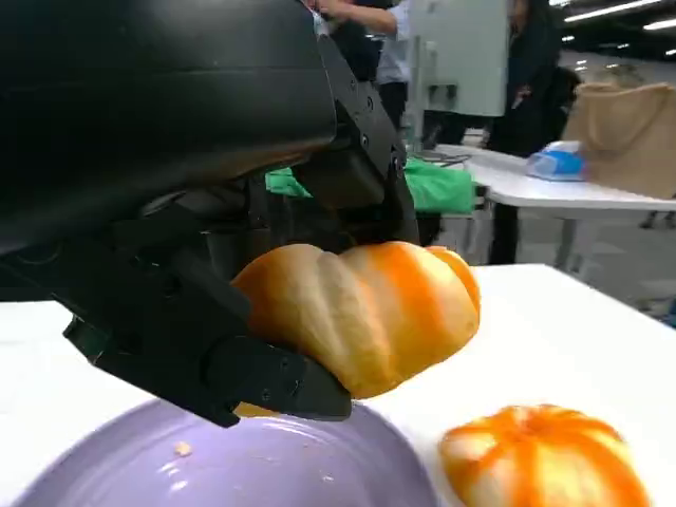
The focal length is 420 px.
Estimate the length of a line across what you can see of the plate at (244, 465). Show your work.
Physical size ≈ 17.4 cm
Edge pixels: (66, 453), (414, 453)
Size in pixels = 414 − 66 = 348 px
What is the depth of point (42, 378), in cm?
30.8
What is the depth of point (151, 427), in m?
0.24
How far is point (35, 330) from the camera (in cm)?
36.9
